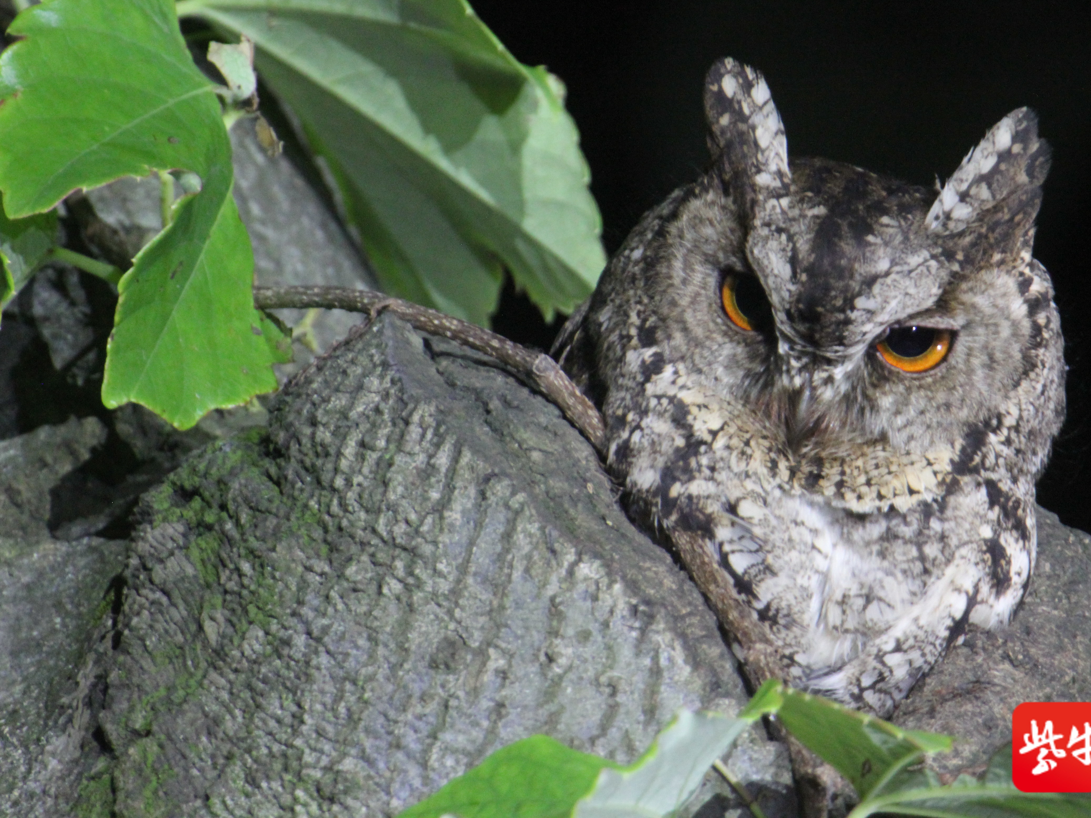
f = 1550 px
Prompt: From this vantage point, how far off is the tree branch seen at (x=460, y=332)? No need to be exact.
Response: 13 inches

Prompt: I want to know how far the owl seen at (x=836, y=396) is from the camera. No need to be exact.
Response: 14 inches

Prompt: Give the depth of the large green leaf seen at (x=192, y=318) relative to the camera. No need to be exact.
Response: 13 inches

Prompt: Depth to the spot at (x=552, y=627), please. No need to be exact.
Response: 12 inches

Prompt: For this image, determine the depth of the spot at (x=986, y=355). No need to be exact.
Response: 14 inches

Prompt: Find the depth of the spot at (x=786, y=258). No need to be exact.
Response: 13 inches

